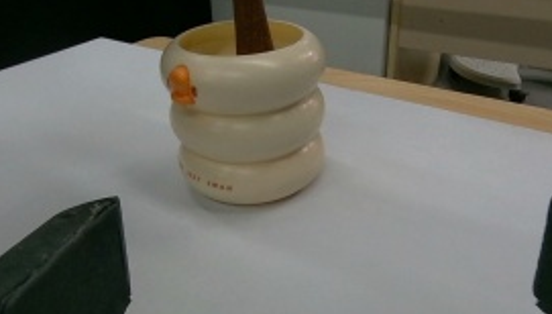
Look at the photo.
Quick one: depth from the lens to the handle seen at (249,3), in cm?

Close to 26.1 cm.

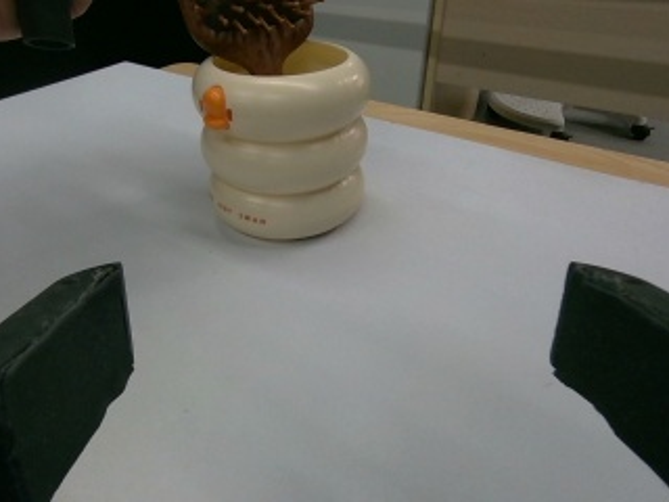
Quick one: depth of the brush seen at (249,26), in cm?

Close to 24.7 cm.

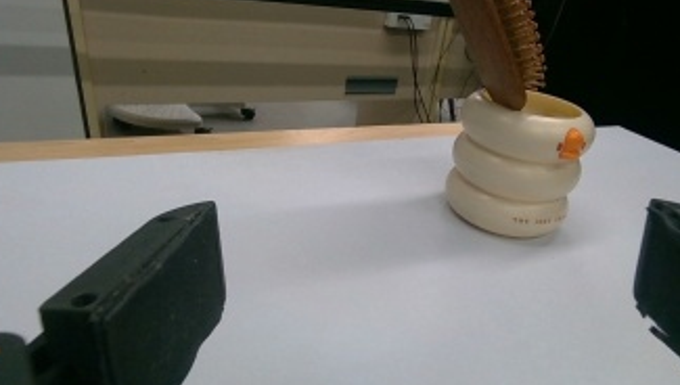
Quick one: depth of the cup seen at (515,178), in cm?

Close to 32.0 cm.

